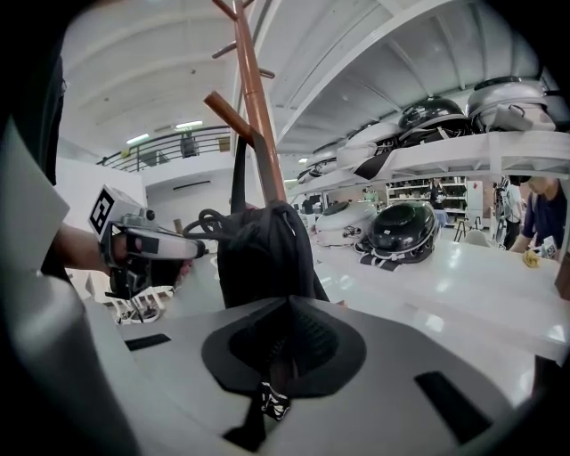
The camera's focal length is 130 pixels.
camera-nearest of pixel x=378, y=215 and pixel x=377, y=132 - pixel x=377, y=132
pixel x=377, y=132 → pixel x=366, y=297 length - 66.0 centimetres
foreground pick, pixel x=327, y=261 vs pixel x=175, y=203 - pixel x=327, y=261
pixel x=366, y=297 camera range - 39.3 centimetres
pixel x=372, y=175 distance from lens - 35.3 centimetres
